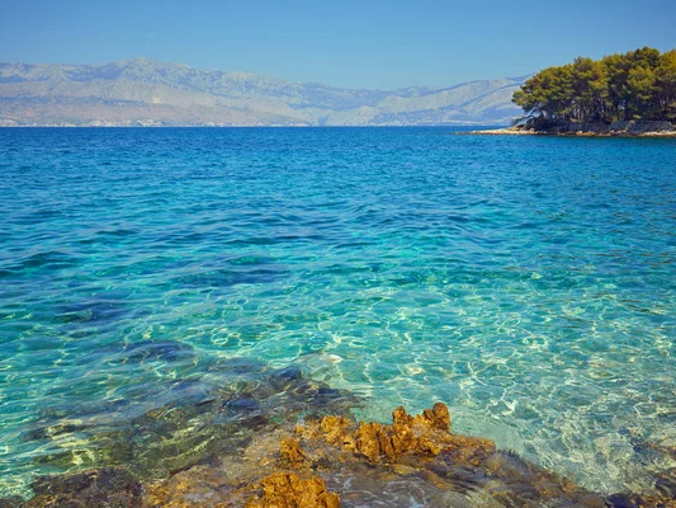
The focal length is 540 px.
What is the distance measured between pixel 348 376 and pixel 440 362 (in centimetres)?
156

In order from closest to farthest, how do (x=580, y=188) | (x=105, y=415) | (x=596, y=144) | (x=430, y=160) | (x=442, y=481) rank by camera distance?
1. (x=442, y=481)
2. (x=105, y=415)
3. (x=580, y=188)
4. (x=430, y=160)
5. (x=596, y=144)

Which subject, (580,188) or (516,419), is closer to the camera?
(516,419)

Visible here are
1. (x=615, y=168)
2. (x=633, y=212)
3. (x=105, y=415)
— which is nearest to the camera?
(x=105, y=415)

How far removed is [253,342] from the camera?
936cm

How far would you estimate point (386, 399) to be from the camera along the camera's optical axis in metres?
7.52

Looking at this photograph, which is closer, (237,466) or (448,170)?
(237,466)

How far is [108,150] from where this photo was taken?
67929 millimetres

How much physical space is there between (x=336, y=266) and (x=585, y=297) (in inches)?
231

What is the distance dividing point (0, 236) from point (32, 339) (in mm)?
9603

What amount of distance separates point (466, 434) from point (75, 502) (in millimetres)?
4307

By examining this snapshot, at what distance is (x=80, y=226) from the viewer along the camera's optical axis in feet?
62.1

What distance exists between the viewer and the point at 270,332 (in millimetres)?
9807

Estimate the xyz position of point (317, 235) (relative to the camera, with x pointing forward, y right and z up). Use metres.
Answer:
(17.97, -0.67, 0.61)

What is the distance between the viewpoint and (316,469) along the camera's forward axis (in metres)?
5.57

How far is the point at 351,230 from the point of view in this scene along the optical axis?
18.9 metres

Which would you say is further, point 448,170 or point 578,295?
point 448,170

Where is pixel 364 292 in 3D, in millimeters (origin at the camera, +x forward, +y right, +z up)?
(11950, 580, -847)

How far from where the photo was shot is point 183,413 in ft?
22.9

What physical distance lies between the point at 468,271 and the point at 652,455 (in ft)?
25.4

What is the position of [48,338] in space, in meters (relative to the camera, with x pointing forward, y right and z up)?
(9.29, -5.00, -1.46)

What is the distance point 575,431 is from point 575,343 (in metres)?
2.88

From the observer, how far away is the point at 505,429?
6714mm
